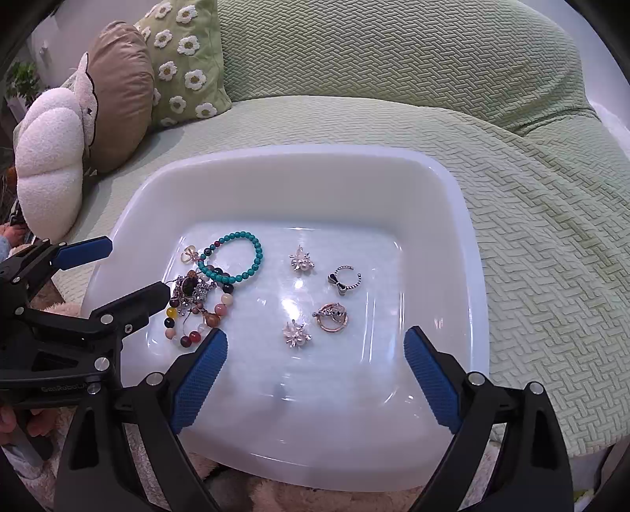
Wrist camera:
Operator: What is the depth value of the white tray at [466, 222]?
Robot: 11.9 cm
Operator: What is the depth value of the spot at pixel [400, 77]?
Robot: 32.6 cm
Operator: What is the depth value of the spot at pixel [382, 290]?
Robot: 17.4 cm
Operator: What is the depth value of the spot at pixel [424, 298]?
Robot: 14.5 cm
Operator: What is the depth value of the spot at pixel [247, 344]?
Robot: 16.4 cm
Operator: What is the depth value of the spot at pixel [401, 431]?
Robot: 11.9 cm
